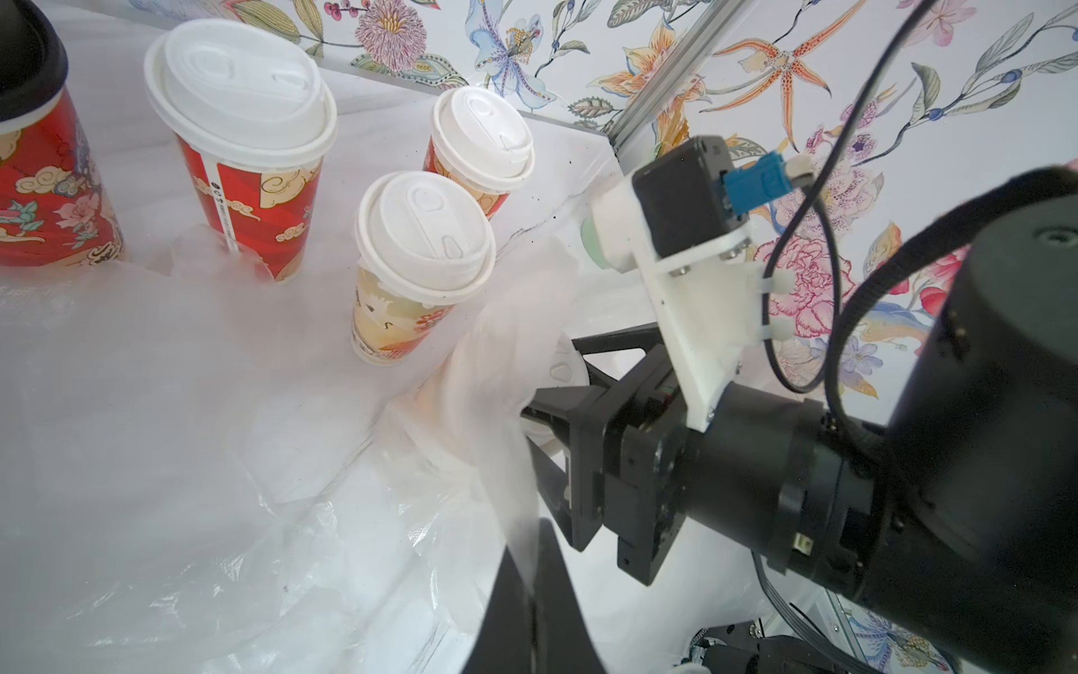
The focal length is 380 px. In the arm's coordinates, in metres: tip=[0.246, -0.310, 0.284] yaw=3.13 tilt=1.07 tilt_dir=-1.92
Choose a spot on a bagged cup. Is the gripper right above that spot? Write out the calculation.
Bagged cup: pixel (241, 94)
Where the gripper would land: (358, 548)
Offset right in the picture ~ -0.127 m
Offset up in the picture ~ 0.200 m
Picture right, in the arm's axes = (cos(yaw), sin(yaw)) = (cos(3.13), sin(3.13)) = (-1.000, 0.012)
Picture up, in the arm's axes = (-sin(yaw), cos(yaw)) = (-0.012, -1.000)
Move = offset right * picture right + offset up * picture up = -0.127 * (-1.000, 0.012) + 0.200 * (-0.012, -1.000) = (0.125, -0.202) m
New position = tip + move = (0.246, -0.310) + (0.125, -0.202) = (0.371, -0.512) m
Length of the move = sqrt(0.125**2 + (-0.202)**2) = 0.238 m
Lined up (within 0.02 m)? 0.238 >= 0.02, so no
